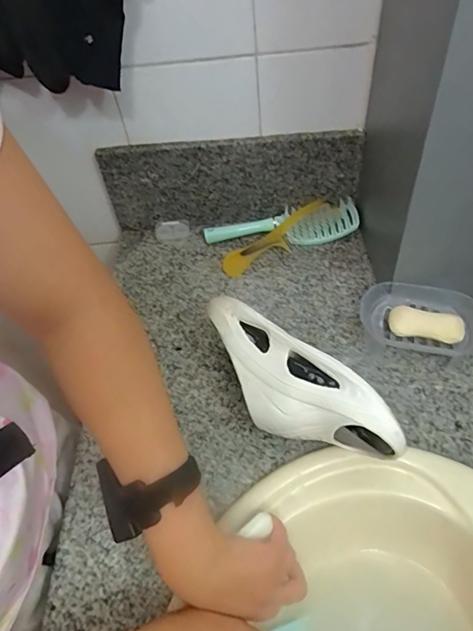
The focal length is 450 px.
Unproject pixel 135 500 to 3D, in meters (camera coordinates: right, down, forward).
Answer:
(-0.077, 0.142, 0.349)

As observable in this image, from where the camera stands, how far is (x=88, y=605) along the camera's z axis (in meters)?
0.44

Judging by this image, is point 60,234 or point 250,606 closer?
point 60,234

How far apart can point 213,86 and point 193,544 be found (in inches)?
26.15

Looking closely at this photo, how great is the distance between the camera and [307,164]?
0.69 metres

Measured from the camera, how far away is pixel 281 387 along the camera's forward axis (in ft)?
1.49

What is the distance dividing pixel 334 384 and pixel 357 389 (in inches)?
0.93

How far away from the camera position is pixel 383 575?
1.594 ft

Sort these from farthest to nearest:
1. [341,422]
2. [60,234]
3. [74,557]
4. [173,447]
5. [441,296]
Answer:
1. [441,296]
2. [74,557]
3. [341,422]
4. [173,447]
5. [60,234]

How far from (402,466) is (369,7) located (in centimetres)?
54.4

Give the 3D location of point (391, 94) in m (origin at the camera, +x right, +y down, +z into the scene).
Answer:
(0.196, -0.279, 0.549)

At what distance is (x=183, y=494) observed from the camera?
341mm

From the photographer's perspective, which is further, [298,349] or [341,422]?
[298,349]

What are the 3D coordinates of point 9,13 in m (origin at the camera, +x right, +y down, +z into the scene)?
(-0.244, -0.326, 0.485)

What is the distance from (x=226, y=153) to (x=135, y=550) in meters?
0.53

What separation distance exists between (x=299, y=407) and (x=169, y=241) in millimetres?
409

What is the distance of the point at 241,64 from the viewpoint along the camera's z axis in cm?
66.2

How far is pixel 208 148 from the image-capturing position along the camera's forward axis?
66.3cm

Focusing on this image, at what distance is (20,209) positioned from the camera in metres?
0.28

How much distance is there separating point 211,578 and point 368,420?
18.6 cm

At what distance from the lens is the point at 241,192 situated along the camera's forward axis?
721 mm

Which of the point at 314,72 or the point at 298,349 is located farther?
the point at 314,72

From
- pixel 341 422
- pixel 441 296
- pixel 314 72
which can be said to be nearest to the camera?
pixel 341 422
